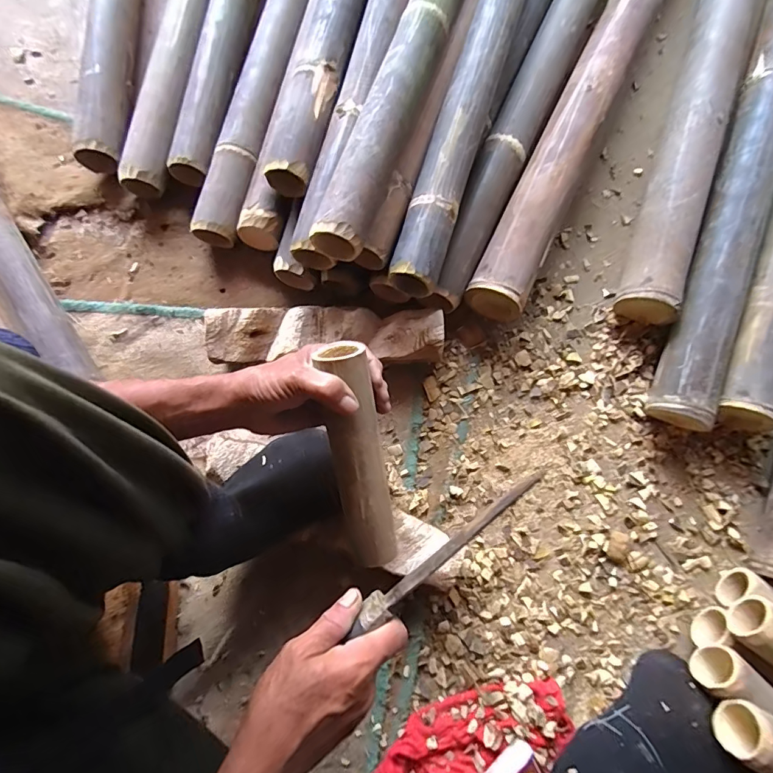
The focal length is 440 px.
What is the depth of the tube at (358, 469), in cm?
44.8
